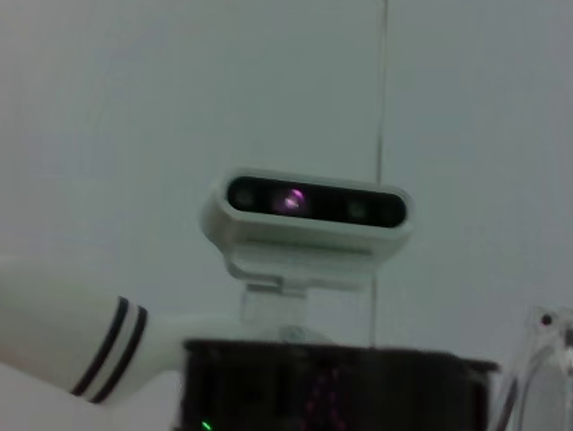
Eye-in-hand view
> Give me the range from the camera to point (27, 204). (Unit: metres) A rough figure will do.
approximately 0.73 m
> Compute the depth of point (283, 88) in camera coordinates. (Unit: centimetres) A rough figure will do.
approximately 71 cm
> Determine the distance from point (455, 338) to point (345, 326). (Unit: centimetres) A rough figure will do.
approximately 10 cm
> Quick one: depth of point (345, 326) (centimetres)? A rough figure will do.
approximately 73 cm
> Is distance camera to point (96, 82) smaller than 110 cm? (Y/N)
Y
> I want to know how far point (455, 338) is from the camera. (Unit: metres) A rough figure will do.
approximately 0.74 m
